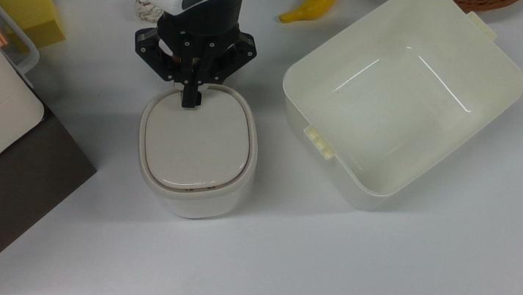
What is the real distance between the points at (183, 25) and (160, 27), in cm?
4.0
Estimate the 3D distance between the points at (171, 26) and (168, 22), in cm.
0.6
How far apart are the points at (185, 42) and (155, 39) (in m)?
0.034
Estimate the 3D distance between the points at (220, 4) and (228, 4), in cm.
0.9
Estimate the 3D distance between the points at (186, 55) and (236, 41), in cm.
5.3
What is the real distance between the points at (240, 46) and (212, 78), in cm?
5.1
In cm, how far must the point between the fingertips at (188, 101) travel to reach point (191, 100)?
1.2
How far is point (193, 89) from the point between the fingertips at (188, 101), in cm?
3.2
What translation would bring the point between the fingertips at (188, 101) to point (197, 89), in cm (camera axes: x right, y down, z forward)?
1.3, -1.5, -2.8
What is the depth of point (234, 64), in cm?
68.9
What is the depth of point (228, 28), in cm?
63.0
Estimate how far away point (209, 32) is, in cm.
62.0
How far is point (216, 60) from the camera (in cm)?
70.9
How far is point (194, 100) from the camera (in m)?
0.719
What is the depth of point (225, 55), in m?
0.703
